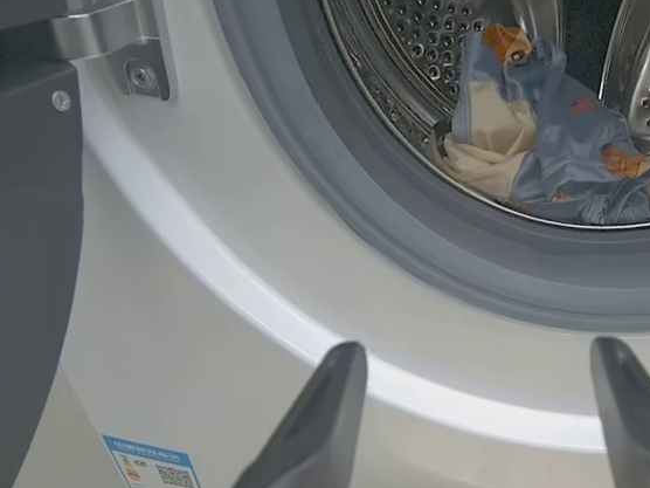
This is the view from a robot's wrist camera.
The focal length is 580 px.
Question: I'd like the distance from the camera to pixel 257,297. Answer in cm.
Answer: 31.0

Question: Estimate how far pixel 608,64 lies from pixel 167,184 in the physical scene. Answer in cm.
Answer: 37.7

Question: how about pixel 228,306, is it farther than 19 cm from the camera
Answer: Yes

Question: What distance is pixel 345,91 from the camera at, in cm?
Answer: 26.8

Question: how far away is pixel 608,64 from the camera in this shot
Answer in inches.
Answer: 18.1

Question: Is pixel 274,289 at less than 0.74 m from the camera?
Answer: Yes

